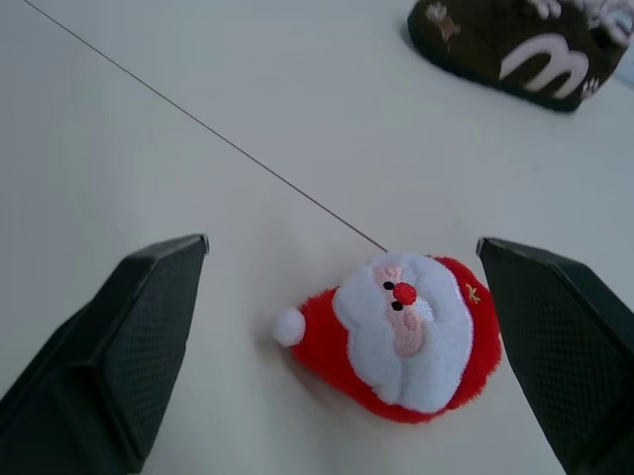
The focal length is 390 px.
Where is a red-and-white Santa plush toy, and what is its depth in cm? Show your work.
Pixel: (403, 336)
Opposite edges: (355, 270), (440, 413)
Span in pixels = √((440 − 355)² + (413 − 270)²) = 166 px
Actual span ≈ 6.4 cm
Depth = focal length × actual span / span in pixels = 390 × 6.4 / 166 = 15.0 cm
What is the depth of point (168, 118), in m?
0.244
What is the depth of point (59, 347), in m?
0.057
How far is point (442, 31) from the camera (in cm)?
37.7
